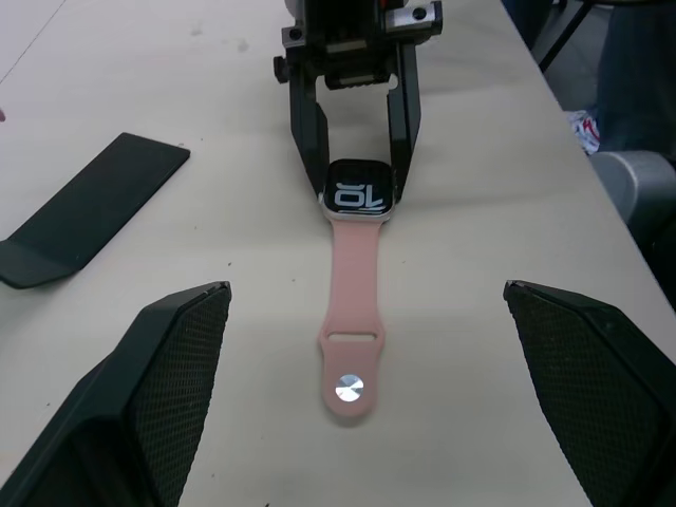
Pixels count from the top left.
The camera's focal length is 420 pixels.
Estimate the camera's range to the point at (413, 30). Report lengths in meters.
0.197 m.

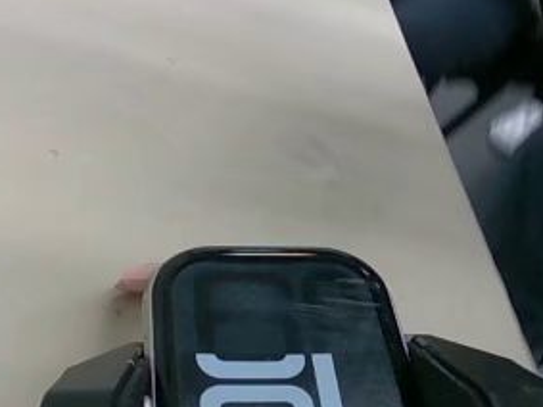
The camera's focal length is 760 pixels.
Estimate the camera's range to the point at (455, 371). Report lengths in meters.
0.086 m.

